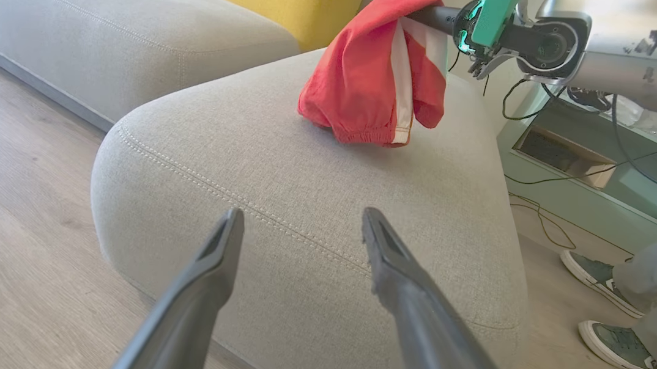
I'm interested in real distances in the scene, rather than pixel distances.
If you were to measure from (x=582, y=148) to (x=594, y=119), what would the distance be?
0.385ft

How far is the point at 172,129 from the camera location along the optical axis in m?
0.34

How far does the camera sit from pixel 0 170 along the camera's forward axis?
0.59 metres

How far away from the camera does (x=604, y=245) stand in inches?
48.73

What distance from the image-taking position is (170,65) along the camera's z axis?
577 millimetres

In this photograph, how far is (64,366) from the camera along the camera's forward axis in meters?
0.39

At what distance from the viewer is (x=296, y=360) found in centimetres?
32.5

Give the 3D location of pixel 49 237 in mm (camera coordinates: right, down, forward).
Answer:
(-525, 102, 521)

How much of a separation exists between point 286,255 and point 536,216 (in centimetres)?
128.3

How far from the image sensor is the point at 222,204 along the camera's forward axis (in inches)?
11.75

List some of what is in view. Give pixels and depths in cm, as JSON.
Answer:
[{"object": "low shelf", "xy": [639, 192], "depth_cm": 121.0}]

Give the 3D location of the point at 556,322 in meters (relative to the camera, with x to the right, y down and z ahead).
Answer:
(0.599, 0.365, 0.802)

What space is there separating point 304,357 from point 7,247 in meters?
0.58

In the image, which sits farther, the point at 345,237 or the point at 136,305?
the point at 136,305

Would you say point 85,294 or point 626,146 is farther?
point 626,146

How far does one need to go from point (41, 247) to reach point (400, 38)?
684mm

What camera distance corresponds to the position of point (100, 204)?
1.168 ft

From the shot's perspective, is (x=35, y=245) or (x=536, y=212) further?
(x=536, y=212)
